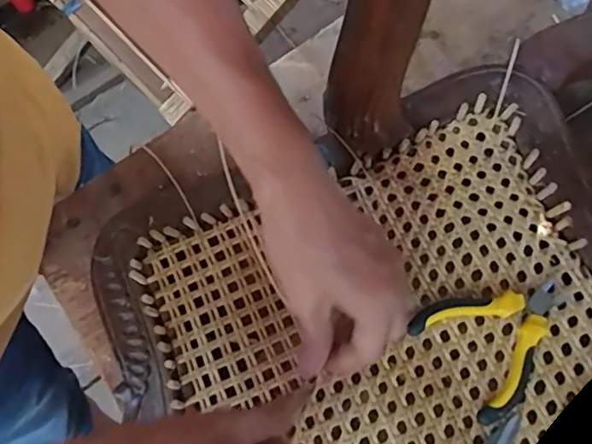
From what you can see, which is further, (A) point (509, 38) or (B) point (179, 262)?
(A) point (509, 38)

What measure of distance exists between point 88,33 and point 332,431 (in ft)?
3.96

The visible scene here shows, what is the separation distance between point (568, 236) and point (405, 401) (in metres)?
0.16

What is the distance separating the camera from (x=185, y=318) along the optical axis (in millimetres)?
410

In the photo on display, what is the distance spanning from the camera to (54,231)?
1.575 ft

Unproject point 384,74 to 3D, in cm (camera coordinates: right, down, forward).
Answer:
(5.4, -9.0, 33.9)

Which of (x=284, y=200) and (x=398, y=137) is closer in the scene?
(x=284, y=200)

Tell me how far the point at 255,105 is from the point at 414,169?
174 mm

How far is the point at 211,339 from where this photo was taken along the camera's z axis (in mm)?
403

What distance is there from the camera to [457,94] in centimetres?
43.1

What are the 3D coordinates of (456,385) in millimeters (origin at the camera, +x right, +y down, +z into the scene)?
(107, 109, 369)

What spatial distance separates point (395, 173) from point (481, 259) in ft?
0.29

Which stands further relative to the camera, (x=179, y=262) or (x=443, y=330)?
(x=179, y=262)

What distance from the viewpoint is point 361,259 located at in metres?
0.31

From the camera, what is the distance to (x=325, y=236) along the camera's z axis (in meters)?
0.30

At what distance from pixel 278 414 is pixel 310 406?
0.167 ft

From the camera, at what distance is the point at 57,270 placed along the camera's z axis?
0.47 metres

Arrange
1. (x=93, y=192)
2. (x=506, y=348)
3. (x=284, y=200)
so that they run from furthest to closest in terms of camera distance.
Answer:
(x=93, y=192) → (x=506, y=348) → (x=284, y=200)

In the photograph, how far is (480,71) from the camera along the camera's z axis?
437 millimetres

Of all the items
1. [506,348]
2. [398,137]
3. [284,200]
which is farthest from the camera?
[398,137]

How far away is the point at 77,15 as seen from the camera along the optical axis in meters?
1.29

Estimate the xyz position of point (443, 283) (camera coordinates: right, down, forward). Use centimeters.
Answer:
(10.5, 4.3, 39.3)
